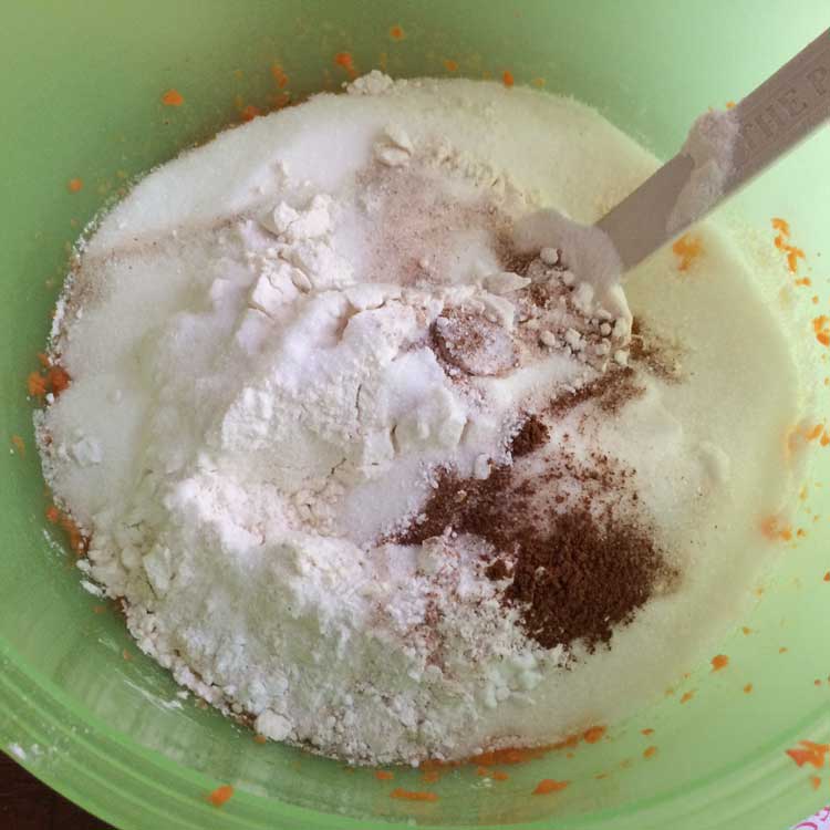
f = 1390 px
Operator: Need depth of the point at column 561, row 287 from the camera. I need it in millimeters. Roughly is fine. Just the number.
Robot: 352
Operator: Estimate depth: the ground spice pile at pixel column 553, row 540. I need it in millimeters. Roughly is fine. Just the number.
Robot: 329
Operator: Report the depth value at the point at column 123, row 297. I need it in millimeters. Roughly is fine. Just the number.
Robot: 355
Operator: Estimate how far from the lens the point at column 632, row 18 is. I need it in millimeters. Roughly is fine. Just the number.
Robot: 380
